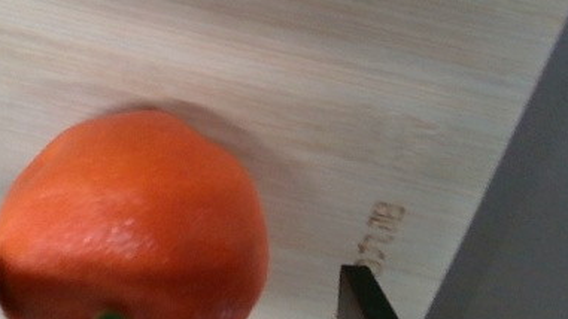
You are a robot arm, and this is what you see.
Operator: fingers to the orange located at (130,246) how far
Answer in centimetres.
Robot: approximately 3.8 cm
